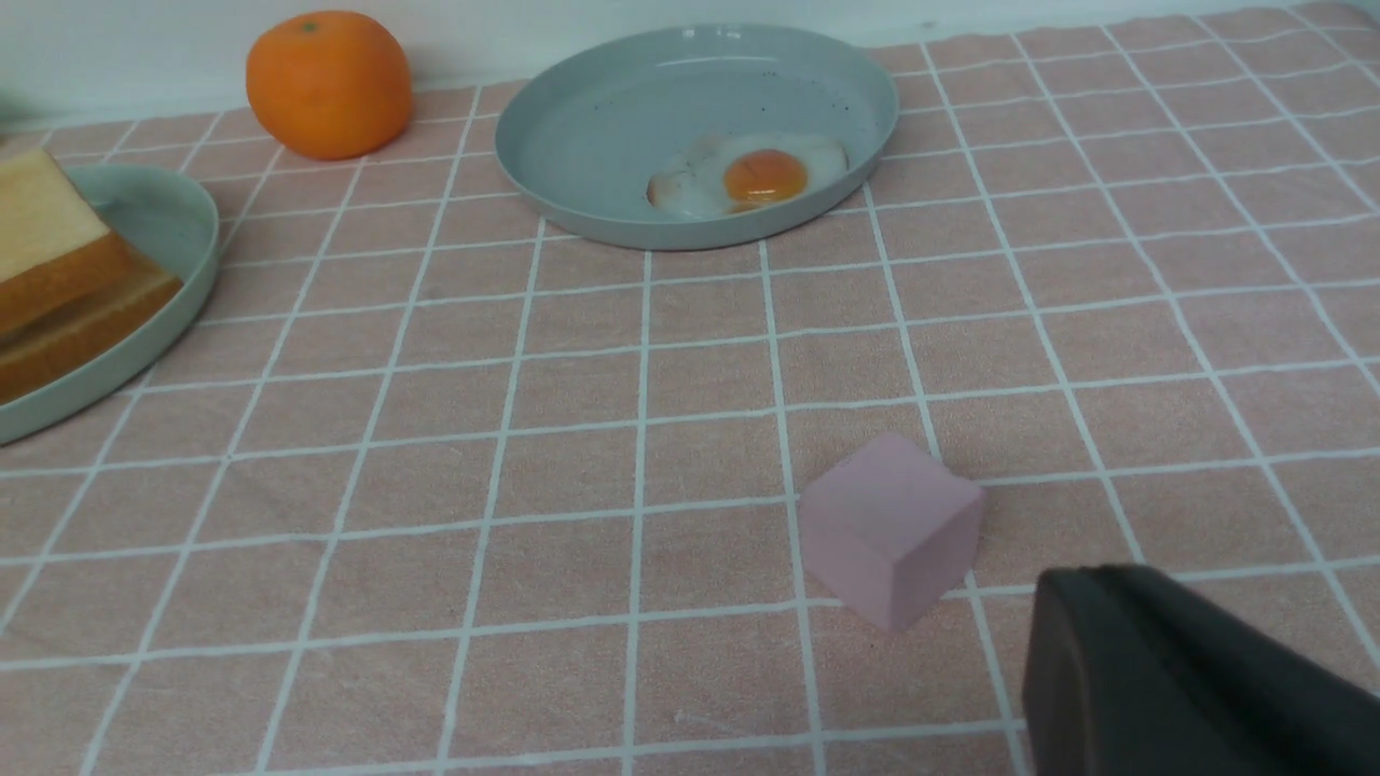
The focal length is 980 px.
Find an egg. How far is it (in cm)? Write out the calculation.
Position in the image: (749, 175)
Edge pixels: (648, 183), (846, 162)
Size in pixels = sqrt((846 - 648)**2 + (183 - 162)**2) = 199 px
True size ~ 8.9 cm
Distance from the camera = focal length * true size / size in pixels = 980 * 8.9 / 199 = 43.8 cm
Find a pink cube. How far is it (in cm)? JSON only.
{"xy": [889, 529], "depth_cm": 24.6}
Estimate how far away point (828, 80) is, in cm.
49.8
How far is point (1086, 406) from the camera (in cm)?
32.3
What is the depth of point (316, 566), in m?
0.304
